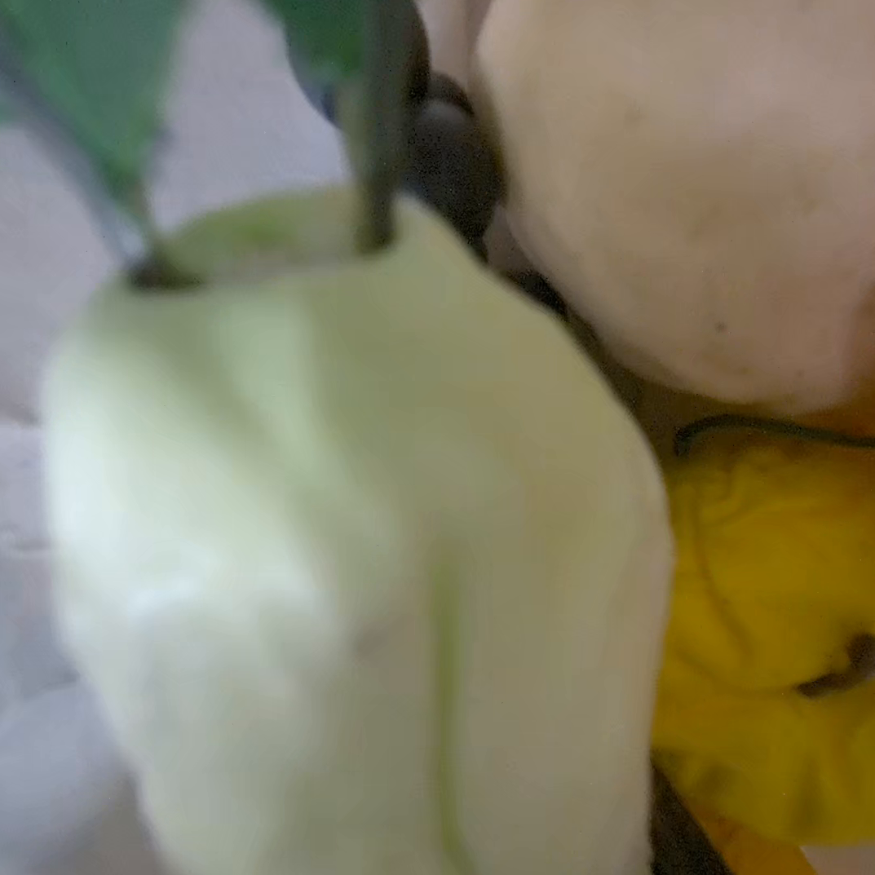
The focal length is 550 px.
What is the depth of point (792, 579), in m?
0.077
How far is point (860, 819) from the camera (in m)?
0.088
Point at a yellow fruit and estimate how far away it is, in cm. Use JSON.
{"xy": [806, 565], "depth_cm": 7.7}
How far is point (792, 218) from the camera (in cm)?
6.0
